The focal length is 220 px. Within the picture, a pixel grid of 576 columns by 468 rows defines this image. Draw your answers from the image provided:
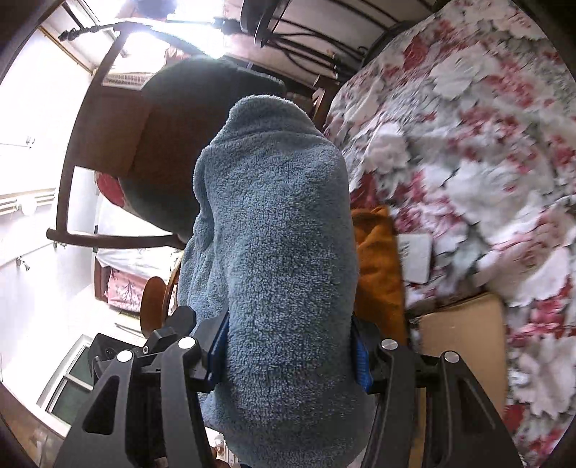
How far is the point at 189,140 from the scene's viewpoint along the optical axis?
397mm

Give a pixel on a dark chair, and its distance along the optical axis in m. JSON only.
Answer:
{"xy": [172, 143], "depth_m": 0.384}

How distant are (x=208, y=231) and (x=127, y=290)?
2.70 meters

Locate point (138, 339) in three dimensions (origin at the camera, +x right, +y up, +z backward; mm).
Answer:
(-1622, -1026, -1834)

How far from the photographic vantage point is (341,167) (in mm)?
120

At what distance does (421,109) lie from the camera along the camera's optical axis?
0.625 ft

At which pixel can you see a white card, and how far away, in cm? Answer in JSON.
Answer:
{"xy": [417, 259], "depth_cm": 20.1}

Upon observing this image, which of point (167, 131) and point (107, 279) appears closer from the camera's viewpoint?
point (167, 131)

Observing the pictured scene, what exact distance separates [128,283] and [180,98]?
246.7 cm

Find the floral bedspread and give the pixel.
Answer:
(468,143)

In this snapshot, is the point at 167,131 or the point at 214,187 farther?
the point at 167,131

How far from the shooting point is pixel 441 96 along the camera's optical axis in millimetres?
160

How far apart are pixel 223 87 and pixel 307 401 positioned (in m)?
0.54

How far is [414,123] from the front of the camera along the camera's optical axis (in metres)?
0.20

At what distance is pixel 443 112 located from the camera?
6.43 inches

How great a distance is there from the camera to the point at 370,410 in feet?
0.27

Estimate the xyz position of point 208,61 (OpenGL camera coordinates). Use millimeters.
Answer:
(-181, 414, -349)

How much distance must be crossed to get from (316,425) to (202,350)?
5.8cm

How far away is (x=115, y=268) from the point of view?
199.5 cm

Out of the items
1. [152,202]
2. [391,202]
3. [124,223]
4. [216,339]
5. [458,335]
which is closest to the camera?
[216,339]

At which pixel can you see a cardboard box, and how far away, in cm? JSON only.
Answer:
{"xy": [464, 334], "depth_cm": 13.6}
